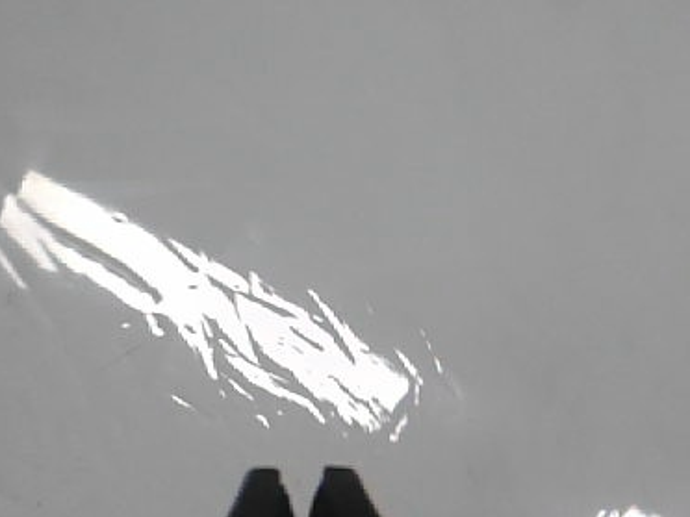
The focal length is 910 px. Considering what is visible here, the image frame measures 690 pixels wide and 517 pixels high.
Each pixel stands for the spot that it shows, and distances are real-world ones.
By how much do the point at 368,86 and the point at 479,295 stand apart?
0.294 feet

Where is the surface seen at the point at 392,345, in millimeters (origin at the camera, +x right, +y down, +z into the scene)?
(16, 30, 318)

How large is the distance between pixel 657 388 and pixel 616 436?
0.040m

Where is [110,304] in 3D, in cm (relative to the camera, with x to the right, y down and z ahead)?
(-6.7, 1.3, 25.8)

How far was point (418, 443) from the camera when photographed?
0.314 m

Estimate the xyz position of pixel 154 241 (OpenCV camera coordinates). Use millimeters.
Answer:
(-57, -5, 272)

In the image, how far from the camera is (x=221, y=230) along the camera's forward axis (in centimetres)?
28.7

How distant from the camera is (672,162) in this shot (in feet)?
1.515

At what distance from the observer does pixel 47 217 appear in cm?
25.3

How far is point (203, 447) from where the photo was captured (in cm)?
26.5

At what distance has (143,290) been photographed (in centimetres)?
26.5

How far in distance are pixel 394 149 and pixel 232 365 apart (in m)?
0.111

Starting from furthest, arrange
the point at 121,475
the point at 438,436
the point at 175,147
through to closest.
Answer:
the point at 438,436
the point at 175,147
the point at 121,475

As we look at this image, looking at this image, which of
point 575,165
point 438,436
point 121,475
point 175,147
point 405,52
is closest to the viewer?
point 121,475

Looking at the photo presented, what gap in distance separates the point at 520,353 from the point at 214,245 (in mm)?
138

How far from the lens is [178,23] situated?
29.5 cm

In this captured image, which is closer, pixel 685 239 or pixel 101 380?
pixel 101 380

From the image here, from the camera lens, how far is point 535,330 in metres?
0.367

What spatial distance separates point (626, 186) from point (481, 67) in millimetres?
97

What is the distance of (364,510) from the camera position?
101 mm

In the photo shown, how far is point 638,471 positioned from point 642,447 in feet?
0.036

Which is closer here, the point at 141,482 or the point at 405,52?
the point at 141,482
